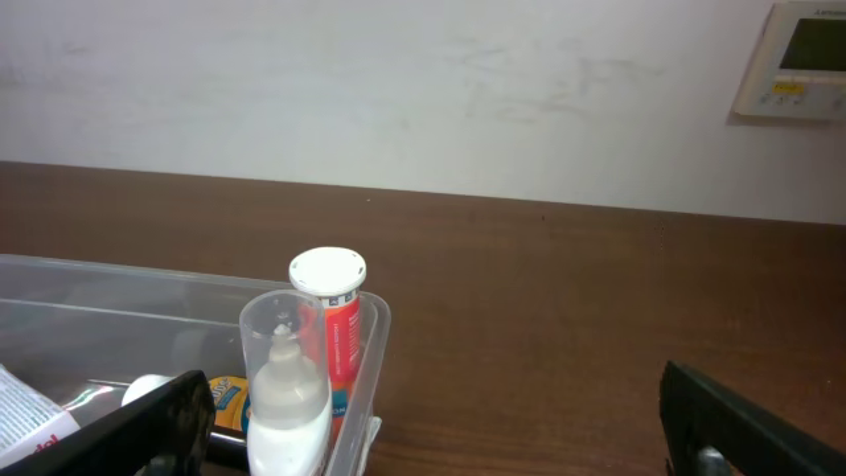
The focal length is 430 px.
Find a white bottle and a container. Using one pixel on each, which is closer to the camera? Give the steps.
White bottle: pixel (283, 331), depth ≈ 15.3 cm
Container: pixel (107, 324), depth ≈ 27.4 cm
Depths: 15.3 < 27.4
Answer: white bottle
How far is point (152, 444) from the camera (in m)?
0.068
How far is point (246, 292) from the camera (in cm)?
24.8
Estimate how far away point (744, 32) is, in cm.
49.4
